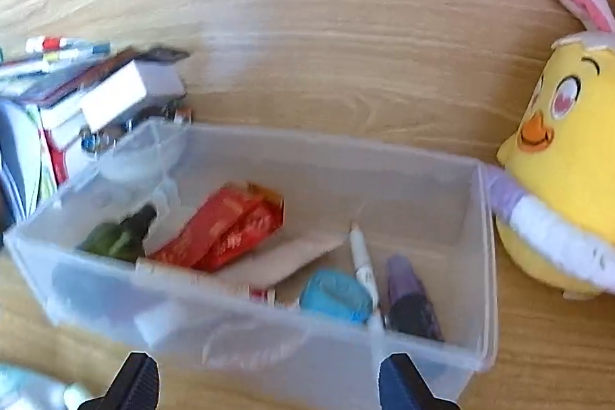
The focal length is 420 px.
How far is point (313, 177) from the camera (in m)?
0.299
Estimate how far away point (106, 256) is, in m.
0.265
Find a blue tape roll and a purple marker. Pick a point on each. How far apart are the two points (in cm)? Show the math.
Blue tape roll: at (335, 294), depth ~ 22.9 cm
Purple marker: at (409, 297), depth ~ 22.6 cm
Difference in the image plane ~ 4.3 cm
Depth difference = 22.9 - 22.6 = 0.3 cm
Total distance = sqrt(difference in the image plane**2 + depth difference**2) = sqrt(4.3**2 + 0.3**2) = 4.3 cm
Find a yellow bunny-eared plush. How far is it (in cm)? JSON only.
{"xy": [605, 169], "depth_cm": 16.6}
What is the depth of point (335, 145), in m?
0.275
